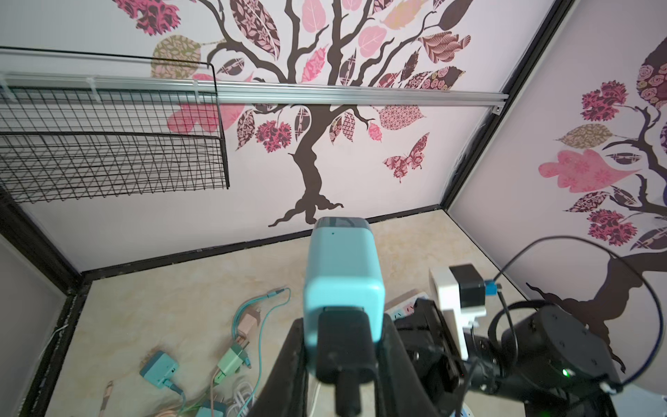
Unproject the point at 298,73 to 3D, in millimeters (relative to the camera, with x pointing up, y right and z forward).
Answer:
(246, -81, 490)

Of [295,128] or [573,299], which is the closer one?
[295,128]

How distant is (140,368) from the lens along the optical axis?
44.5 centimetres

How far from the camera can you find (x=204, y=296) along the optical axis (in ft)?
1.84

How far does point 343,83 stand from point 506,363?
0.54 metres

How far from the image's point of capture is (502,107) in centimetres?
74.6

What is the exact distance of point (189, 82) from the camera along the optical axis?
398 millimetres

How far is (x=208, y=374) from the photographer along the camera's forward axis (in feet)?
1.50

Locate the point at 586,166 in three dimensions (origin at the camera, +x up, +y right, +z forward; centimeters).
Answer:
(7.6, 64.8, 60.6)

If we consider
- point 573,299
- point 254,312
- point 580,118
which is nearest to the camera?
point 254,312

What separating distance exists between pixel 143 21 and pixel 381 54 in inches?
17.17

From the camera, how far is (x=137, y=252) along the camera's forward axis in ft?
1.95

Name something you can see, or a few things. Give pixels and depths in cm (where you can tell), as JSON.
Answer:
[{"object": "light-blue charger plug", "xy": [343, 275], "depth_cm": 7.6}, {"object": "black connector", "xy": [343, 350]}]

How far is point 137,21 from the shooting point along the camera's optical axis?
35.1 cm

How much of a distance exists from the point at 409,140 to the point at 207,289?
0.69 meters

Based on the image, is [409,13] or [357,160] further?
[357,160]

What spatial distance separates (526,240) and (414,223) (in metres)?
0.35

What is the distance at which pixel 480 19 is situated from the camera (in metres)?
0.56
